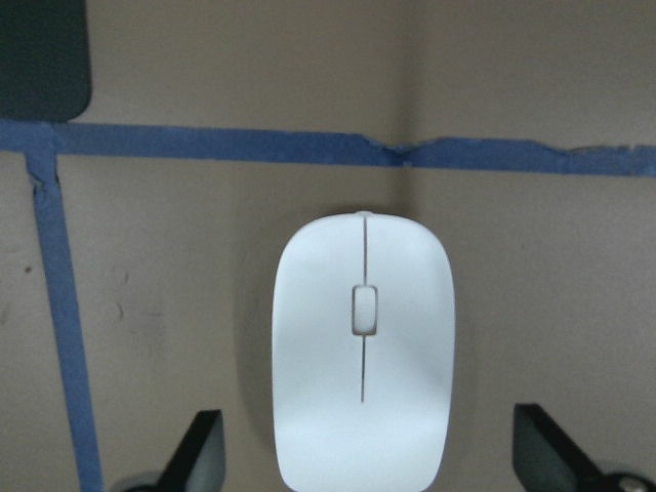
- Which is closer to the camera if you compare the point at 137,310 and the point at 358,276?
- the point at 358,276
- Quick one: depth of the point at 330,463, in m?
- ~0.159 m
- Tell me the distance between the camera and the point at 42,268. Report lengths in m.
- ~0.161 m
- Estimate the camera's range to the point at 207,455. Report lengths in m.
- ~0.127 m
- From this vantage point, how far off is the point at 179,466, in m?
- ~0.113 m
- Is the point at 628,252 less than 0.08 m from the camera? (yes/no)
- no
